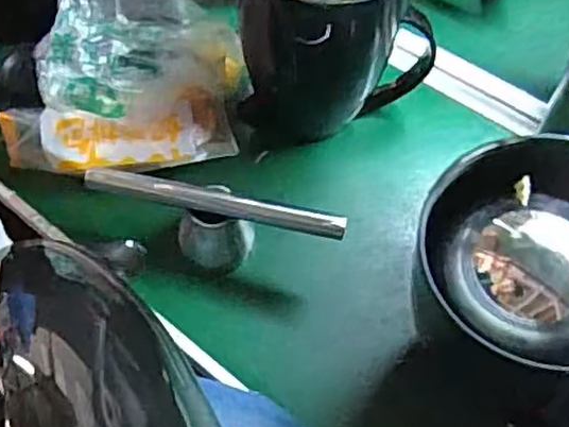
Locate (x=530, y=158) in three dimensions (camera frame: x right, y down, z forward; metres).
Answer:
(0.134, -0.030, 0.409)

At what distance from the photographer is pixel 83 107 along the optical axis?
21.58 inches

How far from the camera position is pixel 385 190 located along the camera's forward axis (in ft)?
1.999

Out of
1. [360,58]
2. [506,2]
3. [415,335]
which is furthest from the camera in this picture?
[506,2]

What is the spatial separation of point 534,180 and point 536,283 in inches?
2.24

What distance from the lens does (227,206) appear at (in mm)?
535

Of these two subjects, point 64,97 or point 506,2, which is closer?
point 64,97

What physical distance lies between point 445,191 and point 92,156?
300 mm

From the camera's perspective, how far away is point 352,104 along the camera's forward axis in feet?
2.052

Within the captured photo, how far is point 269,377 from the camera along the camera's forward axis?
54.1 centimetres

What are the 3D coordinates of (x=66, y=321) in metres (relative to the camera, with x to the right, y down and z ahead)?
(-0.114, 0.057, 0.367)

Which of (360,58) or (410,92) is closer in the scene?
(360,58)

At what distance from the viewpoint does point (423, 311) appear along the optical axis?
0.537 metres

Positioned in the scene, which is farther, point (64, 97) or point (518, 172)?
point (64, 97)

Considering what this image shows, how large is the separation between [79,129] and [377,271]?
0.271 m

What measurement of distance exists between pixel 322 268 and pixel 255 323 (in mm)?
70

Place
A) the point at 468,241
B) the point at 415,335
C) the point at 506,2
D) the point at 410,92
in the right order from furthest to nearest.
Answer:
the point at 506,2, the point at 410,92, the point at 415,335, the point at 468,241

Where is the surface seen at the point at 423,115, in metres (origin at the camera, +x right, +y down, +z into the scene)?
(0.124, -0.089, 0.660)

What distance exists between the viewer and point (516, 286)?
1.352 ft

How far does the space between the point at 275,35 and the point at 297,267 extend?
0.194 metres

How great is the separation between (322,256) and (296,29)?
187mm

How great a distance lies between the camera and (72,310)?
365mm

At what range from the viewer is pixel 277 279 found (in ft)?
1.881
